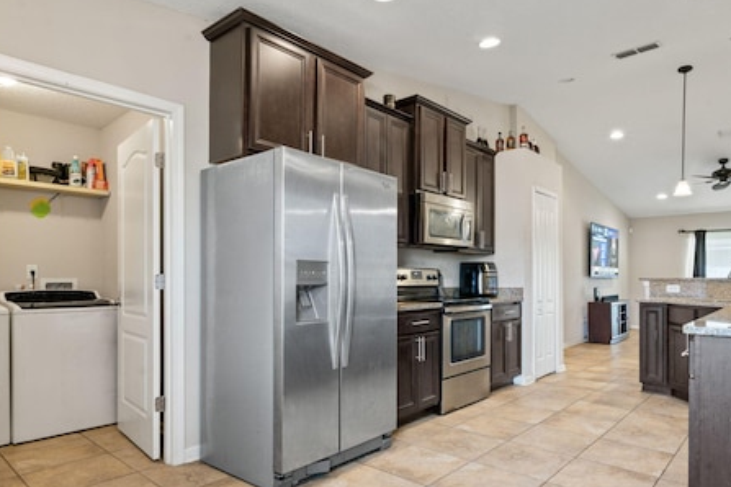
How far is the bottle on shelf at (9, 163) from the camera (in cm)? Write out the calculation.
Opposite edges: (8, 146), (8, 177)
Real size ~ 24.4 cm
Size in pixels = 177 - 146 = 31 px
Focal length ~ 460 px
Depth = focal length * real size / size in pixels = 460 * 24.4 / 31 = 362.1 cm
